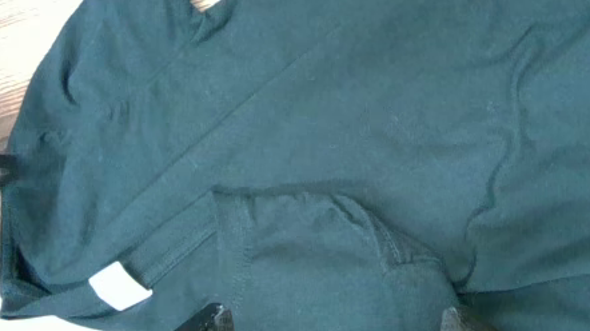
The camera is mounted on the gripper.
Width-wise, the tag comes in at 4 centimeters.
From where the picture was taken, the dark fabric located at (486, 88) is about 29 centimeters away.
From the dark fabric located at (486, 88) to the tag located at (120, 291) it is 30 centimeters.
